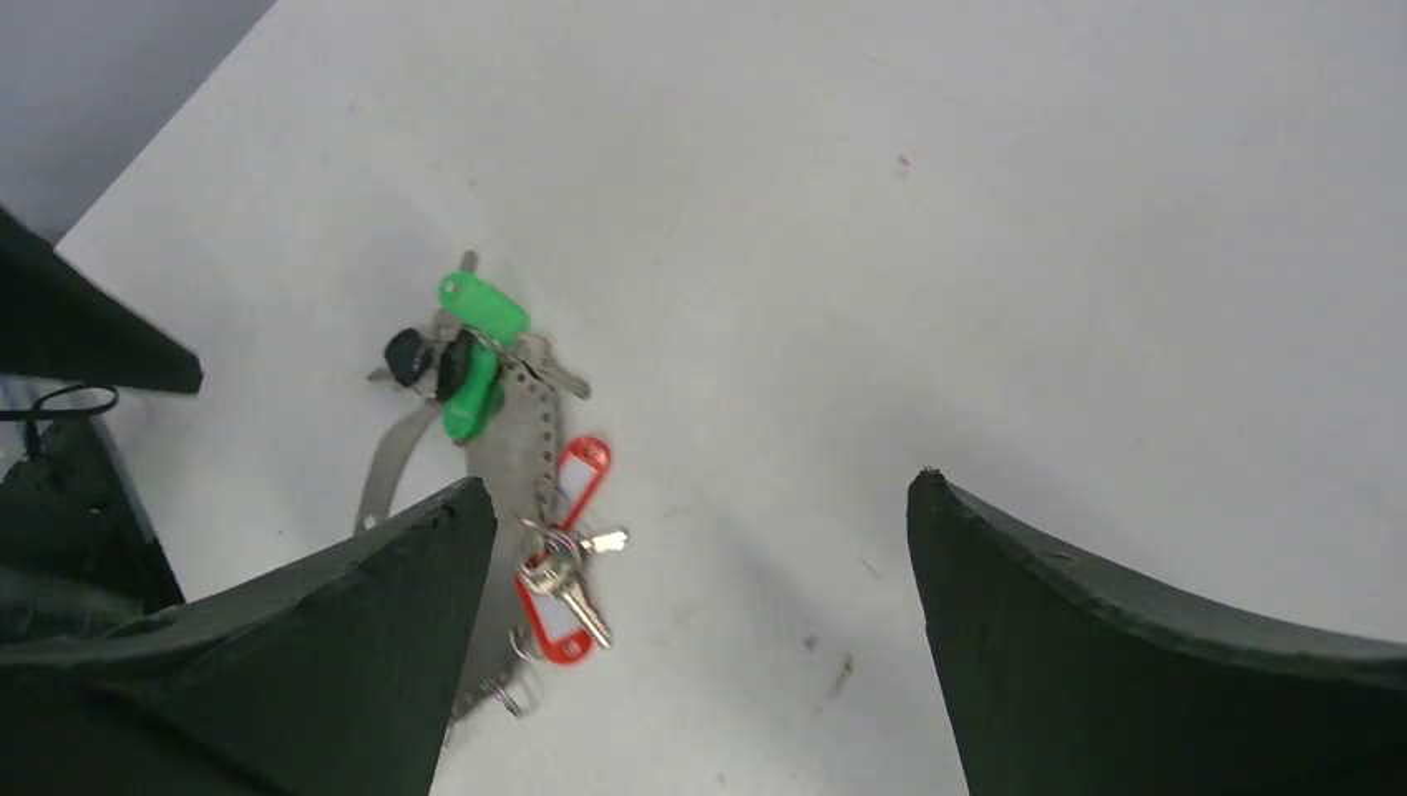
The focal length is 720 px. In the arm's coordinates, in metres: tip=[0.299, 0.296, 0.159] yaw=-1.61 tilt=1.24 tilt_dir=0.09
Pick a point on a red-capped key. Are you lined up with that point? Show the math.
Red-capped key: pixel (583, 465)
Going straight down, the gripper lands at: (829, 563)
Error right in the image ≈ -0.108 m
Error up in the image ≈ 0.047 m
Image right, in the arm's axes = (cos(yaw), sin(yaw)) = (cos(-1.61), sin(-1.61)) = (-0.039, -0.999)
Image up, in the arm's axes = (-sin(yaw), cos(yaw)) = (0.999, -0.039)
Move = error right * image right + error up * image up = -0.108 * (-0.039, -0.999) + 0.047 * (0.999, -0.039) = (0.051, 0.106) m
New position = tip + move = (0.299, 0.296) + (0.051, 0.106) = (0.350, 0.402) m
Distance to move = sqrt(0.051^2 + 0.106^2) = 0.118 m
Lined up (within 0.02 m)? 0.118 >= 0.02, so no
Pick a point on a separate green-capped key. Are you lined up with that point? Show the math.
Separate green-capped key: pixel (477, 302)
Going straight down, the gripper lands at: (829, 563)
Error right in the image ≈ -0.161 m
Error up in the image ≈ 0.129 m
Image right, in the arm's axes = (cos(yaw), sin(yaw)) = (cos(-1.61), sin(-1.61)) = (-0.039, -0.999)
Image up, in the arm's axes = (-sin(yaw), cos(yaw)) = (0.999, -0.039)
Move = error right * image right + error up * image up = -0.161 * (-0.039, -0.999) + 0.129 * (0.999, -0.039) = (0.135, 0.156) m
New position = tip + move = (0.299, 0.296) + (0.135, 0.156) = (0.434, 0.452) m
Distance to move = sqrt(0.135^2 + 0.156^2) = 0.206 m
Lined up (within 0.02 m)? 0.206 >= 0.02, so no
